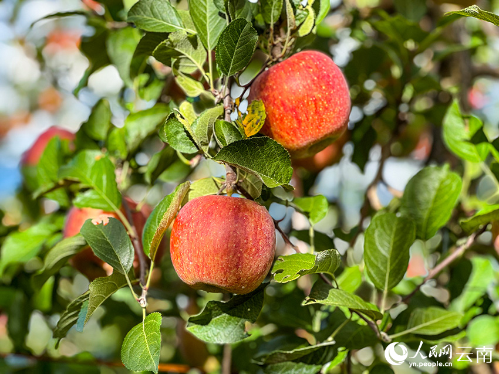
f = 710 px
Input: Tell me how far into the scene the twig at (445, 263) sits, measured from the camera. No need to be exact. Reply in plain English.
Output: 617 millimeters.
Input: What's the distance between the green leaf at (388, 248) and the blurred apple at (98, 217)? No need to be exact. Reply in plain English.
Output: They're about 260 millimeters apart.
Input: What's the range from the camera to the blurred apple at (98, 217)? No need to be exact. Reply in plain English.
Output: Maybe 641 millimeters.
